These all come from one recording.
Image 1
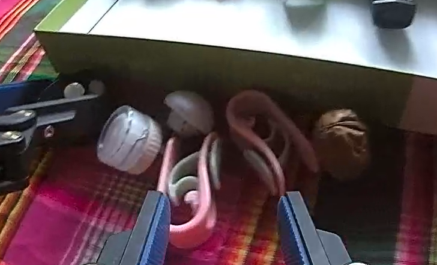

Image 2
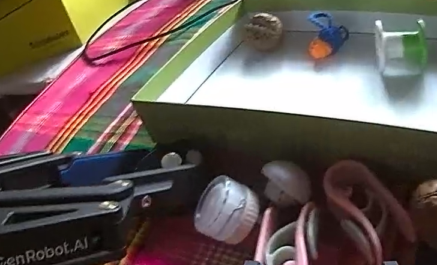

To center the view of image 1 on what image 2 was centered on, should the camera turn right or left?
left
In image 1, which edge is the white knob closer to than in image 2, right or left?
left
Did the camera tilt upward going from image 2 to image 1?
no
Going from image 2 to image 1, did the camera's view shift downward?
yes
